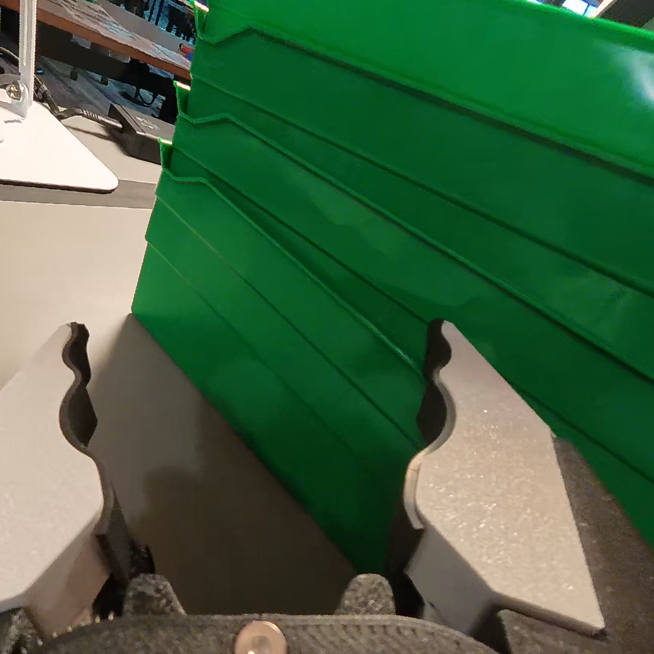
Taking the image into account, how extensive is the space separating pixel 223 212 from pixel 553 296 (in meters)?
0.135

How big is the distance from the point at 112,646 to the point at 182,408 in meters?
0.180

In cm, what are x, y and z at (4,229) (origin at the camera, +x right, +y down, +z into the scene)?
(-20.0, -6.0, 24.1)

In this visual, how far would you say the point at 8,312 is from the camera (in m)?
0.196

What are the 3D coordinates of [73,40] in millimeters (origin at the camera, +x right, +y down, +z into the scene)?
(-896, -1000, 1465)

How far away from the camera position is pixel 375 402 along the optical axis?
17.5 centimetres

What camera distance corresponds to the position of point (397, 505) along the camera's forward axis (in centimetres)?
17.8

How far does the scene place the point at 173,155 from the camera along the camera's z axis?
207mm

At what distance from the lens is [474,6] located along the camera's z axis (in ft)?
0.458

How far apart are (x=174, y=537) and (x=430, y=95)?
183mm

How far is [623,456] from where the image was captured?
0.137 meters

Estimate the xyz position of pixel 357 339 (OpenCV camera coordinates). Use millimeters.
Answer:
(10, 6, 175)

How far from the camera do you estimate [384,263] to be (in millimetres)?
166

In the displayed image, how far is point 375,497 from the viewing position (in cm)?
18.2

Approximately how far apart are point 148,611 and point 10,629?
1.8 cm

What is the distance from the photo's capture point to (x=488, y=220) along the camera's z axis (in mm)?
147
